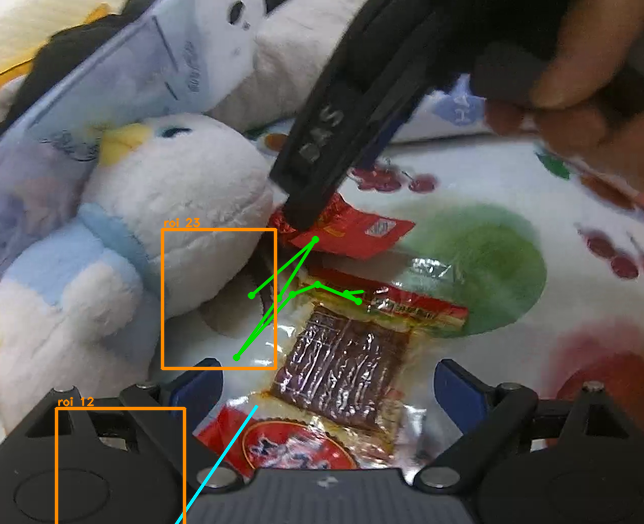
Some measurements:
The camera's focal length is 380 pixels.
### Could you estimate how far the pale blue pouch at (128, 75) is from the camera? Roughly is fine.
17 centimetres

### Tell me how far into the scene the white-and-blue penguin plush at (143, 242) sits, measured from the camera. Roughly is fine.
17 centimetres

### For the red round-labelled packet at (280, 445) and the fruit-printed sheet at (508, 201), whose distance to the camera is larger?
the fruit-printed sheet

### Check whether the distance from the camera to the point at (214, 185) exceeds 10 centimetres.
yes

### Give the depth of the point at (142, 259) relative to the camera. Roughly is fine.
17 centimetres

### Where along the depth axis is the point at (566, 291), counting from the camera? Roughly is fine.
18 centimetres

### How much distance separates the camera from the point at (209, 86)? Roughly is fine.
26 centimetres

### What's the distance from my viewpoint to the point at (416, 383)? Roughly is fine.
17 centimetres

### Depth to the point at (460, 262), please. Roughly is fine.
21 centimetres

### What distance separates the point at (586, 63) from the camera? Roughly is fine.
7 centimetres

